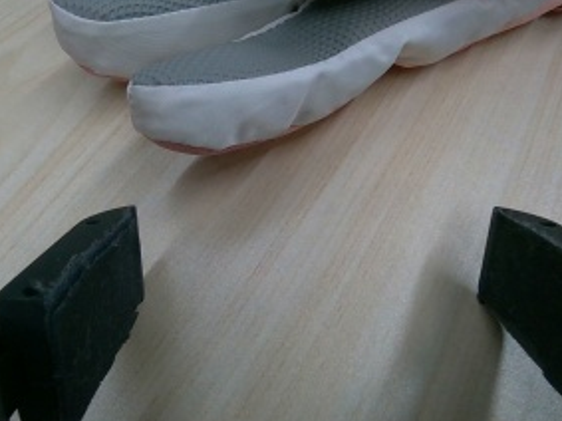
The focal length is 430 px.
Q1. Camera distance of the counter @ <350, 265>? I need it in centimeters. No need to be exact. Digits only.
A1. 11

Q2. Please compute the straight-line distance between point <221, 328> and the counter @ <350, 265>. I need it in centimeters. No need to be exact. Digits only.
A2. 3

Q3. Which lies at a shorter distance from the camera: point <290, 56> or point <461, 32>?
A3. point <290, 56>

